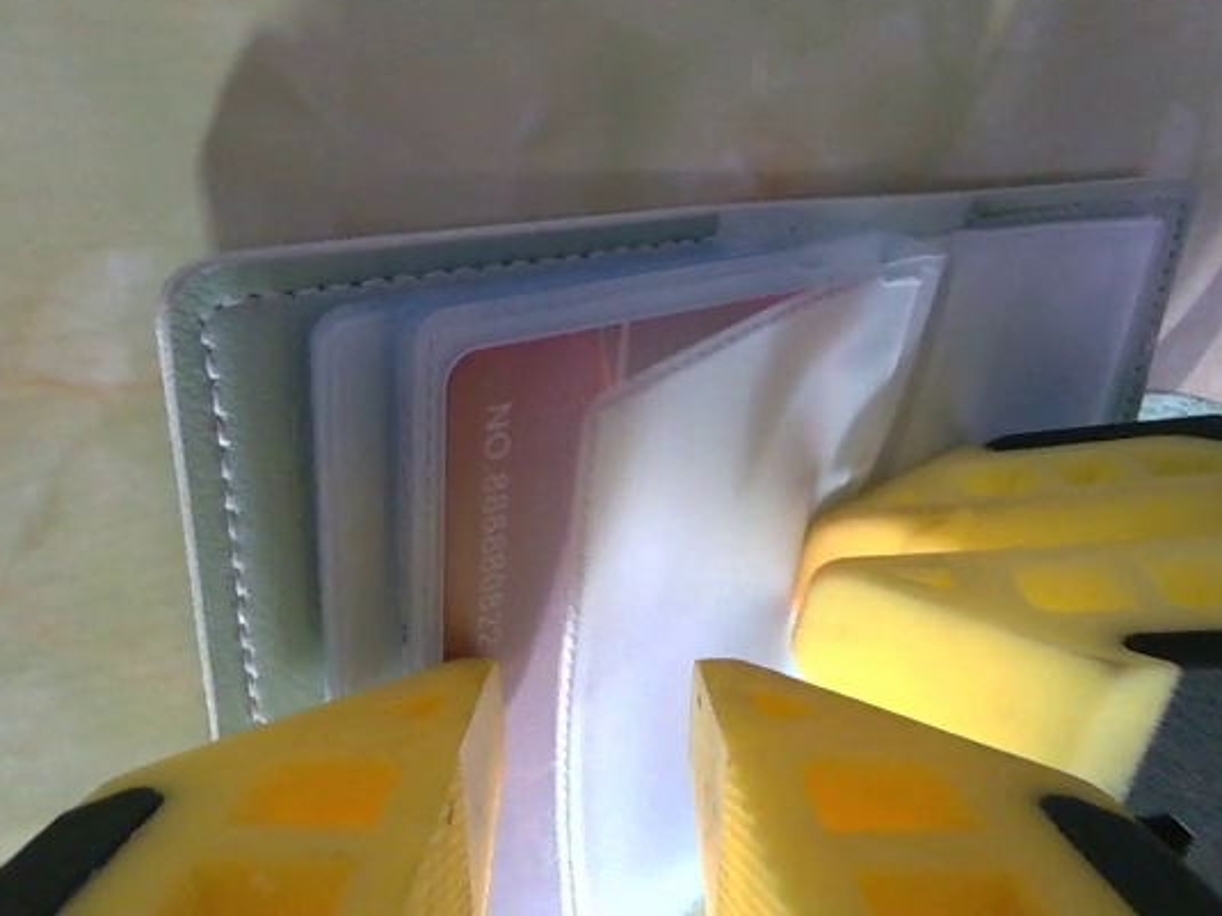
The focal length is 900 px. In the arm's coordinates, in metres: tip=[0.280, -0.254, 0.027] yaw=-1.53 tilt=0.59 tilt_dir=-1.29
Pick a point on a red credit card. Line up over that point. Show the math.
Red credit card: pixel (512, 483)
Going straight down, the gripper lands at: (569, 621)
Gap right in the picture ≈ -0.007 m
Gap up in the picture ≈ 0.019 m
Picture right, in the arm's axes = (cos(yaw), sin(yaw)) = (cos(-1.53), sin(-1.53)) = (0.041, -0.999)
Picture up, in the arm's axes = (-sin(yaw), cos(yaw)) = (0.999, 0.041)
Move = gap right × picture right + gap up × picture up = -0.007 × (0.041, -0.999) + 0.019 × (0.999, 0.041) = (0.019, 0.008) m
Target = tip + move = (0.280, -0.254) + (0.019, 0.008) = (0.299, -0.246) m
Length of the move = √(0.019² + 0.008²) = 0.021 m
Lined up before the move (within 0.02 m)? 0.021 ≥ 0.02, so no
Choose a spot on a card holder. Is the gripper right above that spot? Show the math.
Card holder: pixel (266, 483)
Going straight down, the gripper lands at: (569, 621)
Gap right in the picture ≈ -0.028 m
Gap up in the picture ≈ 0.022 m
Picture right, in the arm's axes = (cos(yaw), sin(yaw)) = (cos(-1.53), sin(-1.53)) = (0.041, -0.999)
Picture up, in the arm's axes = (-sin(yaw), cos(yaw)) = (0.999, 0.041)
Move = gap right × picture right + gap up × picture up = -0.028 × (0.041, -0.999) + 0.022 × (0.999, 0.041) = (0.021, 0.029) m
Target = tip + move = (0.280, -0.254) + (0.021, 0.029) = (0.301, -0.225) m
Length of the move = √(0.021² + 0.029²) = 0.036 m
Lined up (within 0.02 m)? 0.036 ≥ 0.02, so no
